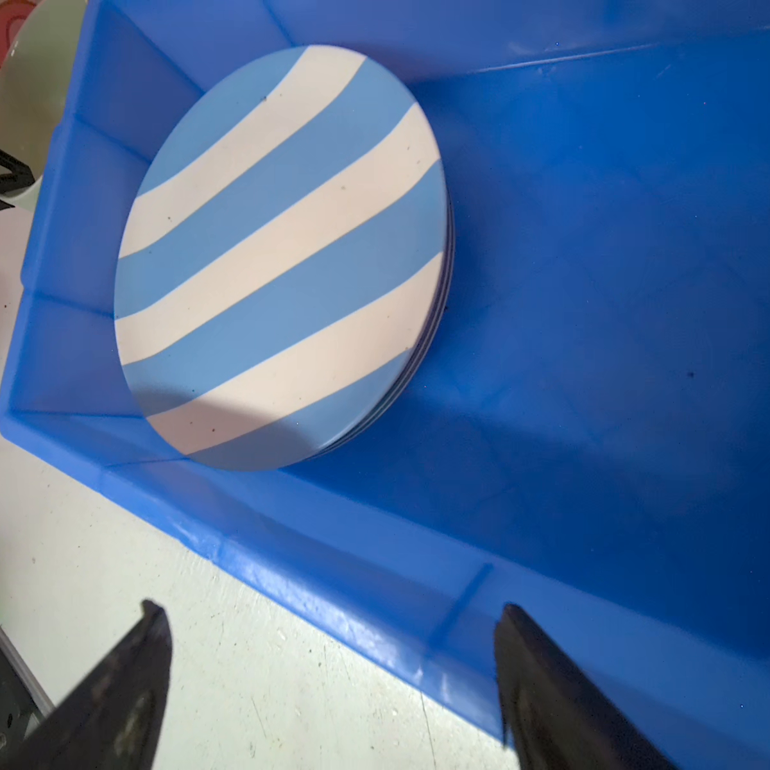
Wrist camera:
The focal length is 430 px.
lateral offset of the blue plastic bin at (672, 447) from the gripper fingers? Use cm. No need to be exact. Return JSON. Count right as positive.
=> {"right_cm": 13}
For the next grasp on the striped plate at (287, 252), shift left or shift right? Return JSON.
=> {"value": "left"}
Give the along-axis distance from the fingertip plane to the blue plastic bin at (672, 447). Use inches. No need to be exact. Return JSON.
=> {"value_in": 3}
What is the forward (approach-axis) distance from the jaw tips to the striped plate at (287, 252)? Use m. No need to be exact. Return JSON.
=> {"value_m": 0.16}
